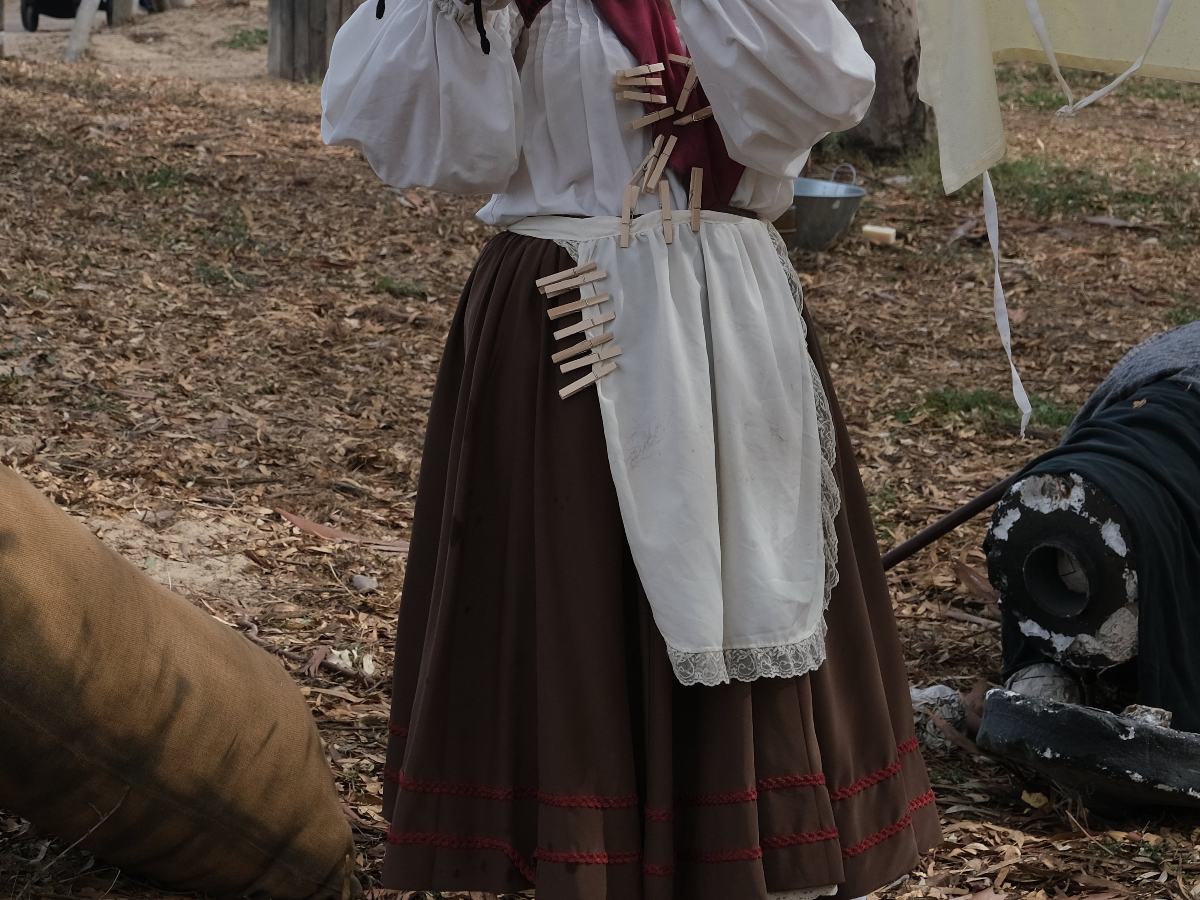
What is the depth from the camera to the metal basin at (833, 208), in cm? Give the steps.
Edges: (838, 165), (838, 243)
Actual size parallel to the image plane ≈ 29.7 cm
Apparent size = 243 − 165 = 78 px
Focal length ≈ 2150 px
Depth = focal length × actual size ÷ apparent size = 2150 × 29.7 ÷ 78 = 818.7 cm
